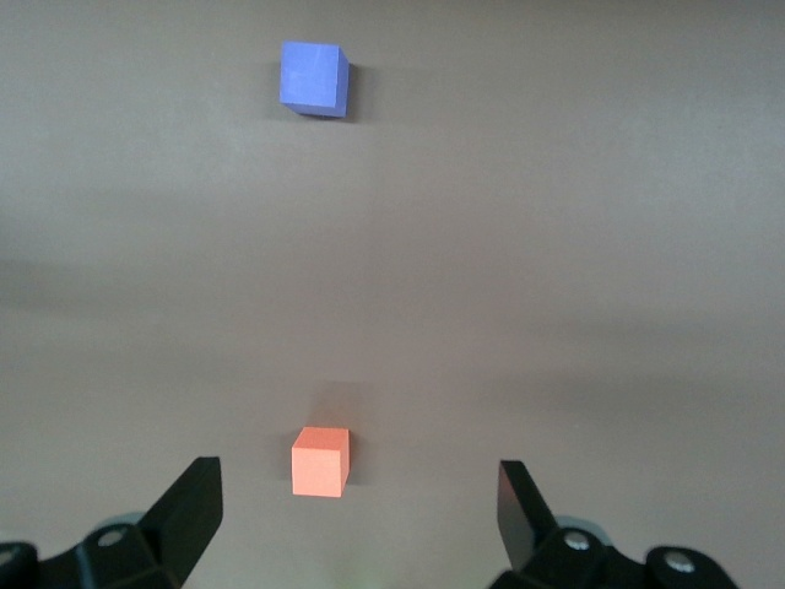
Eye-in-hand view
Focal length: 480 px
fingertip-to-orange block at (320, 450) lateral offset - 7.6 centimetres left
fingertip-to-blue block at (314, 68) lateral offset - 6.9 centimetres left
fingertips to the blue block at (314, 68) along approach axis - 35.1 centimetres
approach-axis distance from the fingertips to the orange block at (320, 450) - 39.5 centimetres
